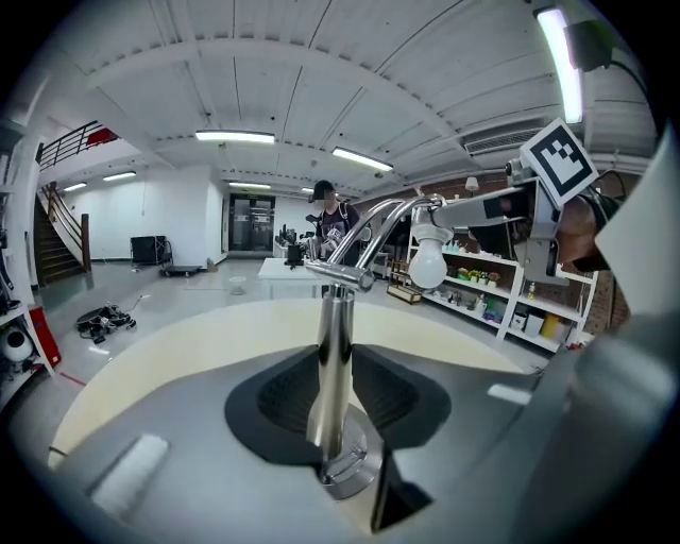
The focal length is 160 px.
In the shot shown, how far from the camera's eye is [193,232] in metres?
3.23

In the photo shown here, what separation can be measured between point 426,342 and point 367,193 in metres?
5.42

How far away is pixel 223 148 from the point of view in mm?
2046

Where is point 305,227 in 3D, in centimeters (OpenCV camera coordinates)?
(-101.4, -135.1, 515.2)

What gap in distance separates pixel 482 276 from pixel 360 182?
13.455 feet

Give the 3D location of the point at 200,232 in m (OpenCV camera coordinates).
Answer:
(-3.482, -0.936, 3.328)

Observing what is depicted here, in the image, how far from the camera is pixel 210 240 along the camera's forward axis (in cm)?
381.8

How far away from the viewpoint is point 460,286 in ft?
8.29

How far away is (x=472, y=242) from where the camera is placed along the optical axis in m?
2.33

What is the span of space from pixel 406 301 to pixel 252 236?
482.2cm

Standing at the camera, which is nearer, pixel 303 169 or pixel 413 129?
pixel 413 129

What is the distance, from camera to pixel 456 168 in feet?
8.63

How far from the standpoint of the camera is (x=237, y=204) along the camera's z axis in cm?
448.3

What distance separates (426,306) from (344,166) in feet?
12.34

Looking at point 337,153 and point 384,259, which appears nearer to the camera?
point 337,153

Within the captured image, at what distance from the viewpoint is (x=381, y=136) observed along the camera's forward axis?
2.30 m

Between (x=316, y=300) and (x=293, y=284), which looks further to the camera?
(x=293, y=284)

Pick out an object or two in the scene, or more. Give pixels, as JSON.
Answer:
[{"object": "upright post", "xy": [333, 360]}]
